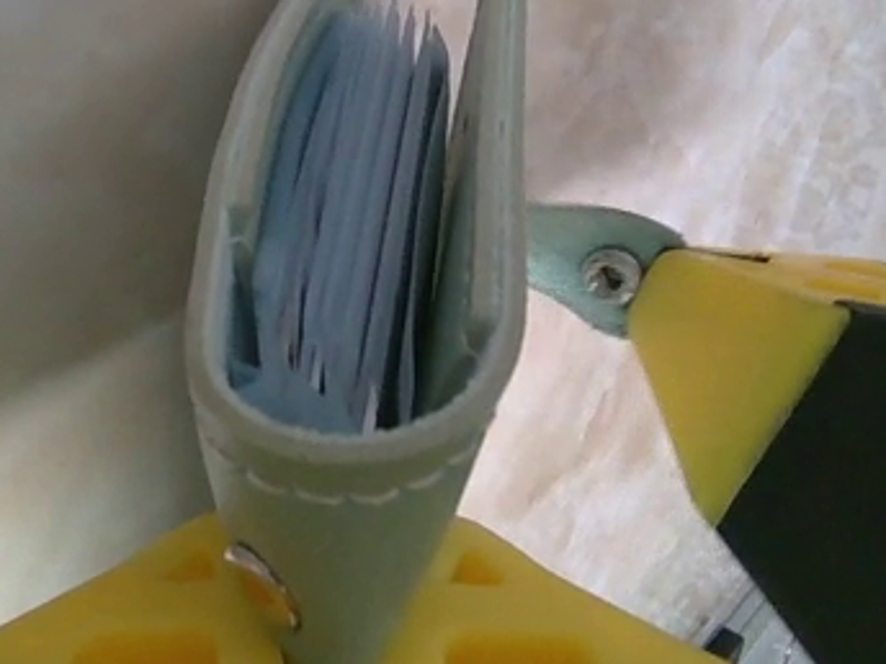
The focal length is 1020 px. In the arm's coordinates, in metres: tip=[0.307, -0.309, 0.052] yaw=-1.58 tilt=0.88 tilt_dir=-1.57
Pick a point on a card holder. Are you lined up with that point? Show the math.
Card holder: at (354, 310)
Where the gripper would land, going straight down: (83, 422)
Offset right in the picture ≈ 0.002 m
Offset up in the picture ≈ 0.028 m
Picture right, in the arm's axes = (cos(yaw), sin(yaw)) = (cos(-1.58), sin(-1.58)) = (-0.009, -1.000)
Picture up, in the arm's axes = (-sin(yaw), cos(yaw)) = (1.000, -0.009)
Move = offset right · picture right + offset up · picture up = 0.002 · (-0.009, -1.000) + 0.028 · (1.000, -0.009) = (0.028, -0.002) m
Goal = tip + move = (0.307, -0.309) + (0.028, -0.002) = (0.335, -0.311) m
Distance to move = √(0.028² + (-0.002)²) = 0.028 m
Lined up (within 0.02 m)? 0.028 ≥ 0.02, so no
